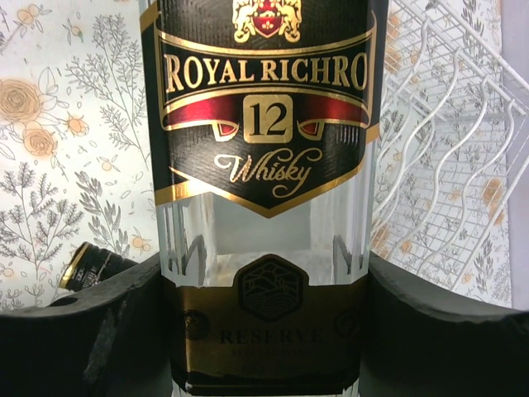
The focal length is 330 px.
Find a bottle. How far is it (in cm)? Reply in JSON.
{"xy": [263, 88], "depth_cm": 7.9}
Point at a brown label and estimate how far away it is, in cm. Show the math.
Location: (269, 334)
Edges: (173, 325), (358, 325)
Size in the image = 358 - 173 = 185 px
True size ≈ 5.4 cm
Distance from the camera = focal length · true size / size in the image = 330 · 5.4 / 185 = 9.6 cm
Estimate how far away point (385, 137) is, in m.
0.42
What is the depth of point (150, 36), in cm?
8.0
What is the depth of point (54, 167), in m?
0.33
